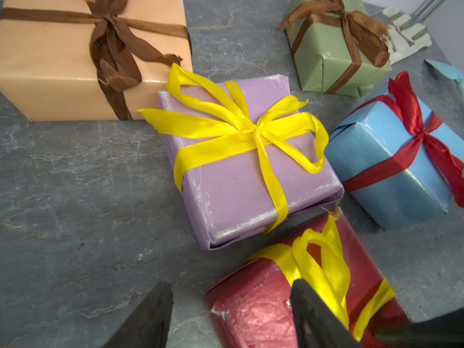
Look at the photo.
Question: Which way, left or right, is the wrong direction to pan the camera to centre the blue box at x=409, y=198?
Answer: Left.

Question: If this picture were projected onto a screen, which side would the bow at x=405, y=107 be on for the audience in front: left or right?
Answer: Right.

